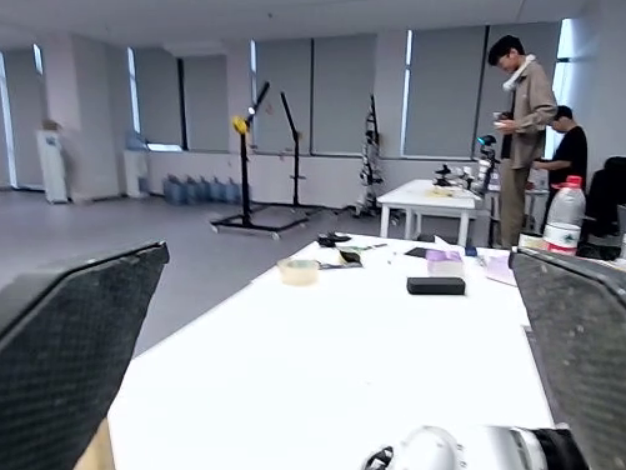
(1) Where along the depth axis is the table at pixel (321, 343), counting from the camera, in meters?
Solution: 0.736 m
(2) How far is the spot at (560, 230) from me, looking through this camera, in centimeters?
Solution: 97.9 cm
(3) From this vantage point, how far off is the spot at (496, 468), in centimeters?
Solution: 29.4 cm
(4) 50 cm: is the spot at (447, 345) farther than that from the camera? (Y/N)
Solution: Y
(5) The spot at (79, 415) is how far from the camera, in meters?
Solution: 0.068 m
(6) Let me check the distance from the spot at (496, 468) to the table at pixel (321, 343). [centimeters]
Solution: 46.1 cm
